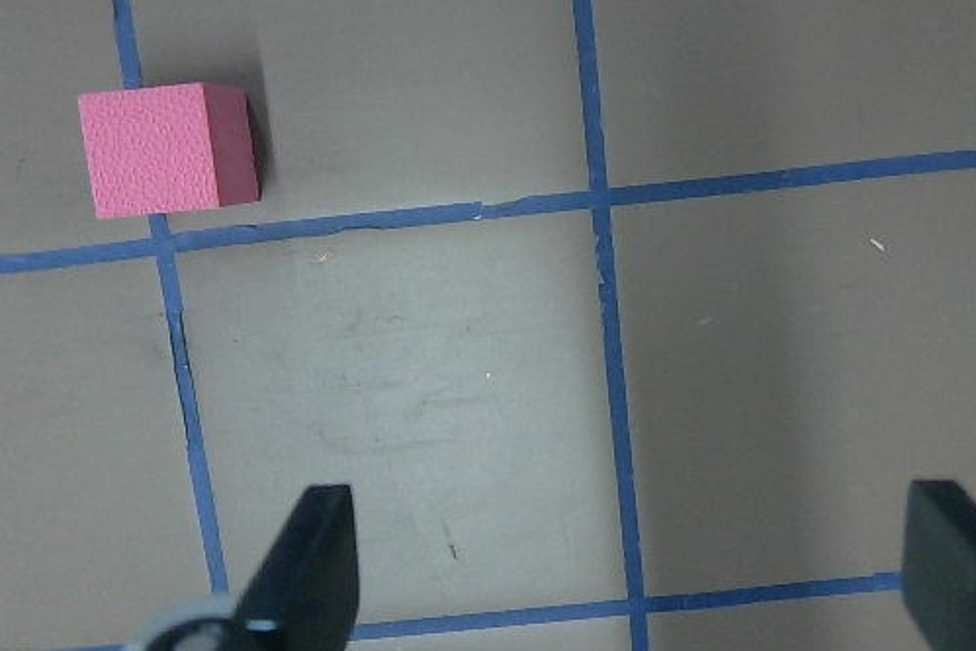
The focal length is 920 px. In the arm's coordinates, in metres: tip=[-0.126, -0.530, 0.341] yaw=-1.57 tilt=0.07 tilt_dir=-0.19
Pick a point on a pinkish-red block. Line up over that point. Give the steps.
Pinkish-red block: pixel (167, 151)
Going straight down, the gripper lands at: (591, 259)
Error right in the image ≈ -0.201 m
Error up in the image ≈ 0.062 m
Image right, in the arm's axes = (cos(yaw), sin(yaw)) = (cos(-1.57), sin(-1.57)) = (0.001, -1.000)
Image up, in the arm's axes = (-sin(yaw), cos(yaw)) = (1.000, 0.001)
Move = error right × image right + error up × image up = -0.201 × (0.001, -1.000) + 0.062 × (1.000, 0.001) = (0.062, 0.201) m
Goal = tip + move = (-0.126, -0.530) + (0.062, 0.201) = (-0.064, -0.329) m
Distance to move = √(0.062² + 0.201²) = 0.210 m
Lined up to begin with (within 0.02 m)? 0.210 ≥ 0.02, so no
